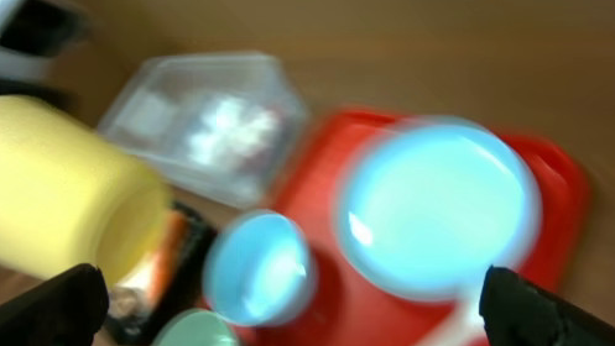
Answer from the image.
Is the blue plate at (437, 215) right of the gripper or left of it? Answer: right
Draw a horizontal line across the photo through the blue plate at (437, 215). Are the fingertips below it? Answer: yes
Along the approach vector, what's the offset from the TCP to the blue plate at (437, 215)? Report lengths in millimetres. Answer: 254
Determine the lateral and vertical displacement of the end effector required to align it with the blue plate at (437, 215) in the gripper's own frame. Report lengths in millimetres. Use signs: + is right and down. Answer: 140, 160
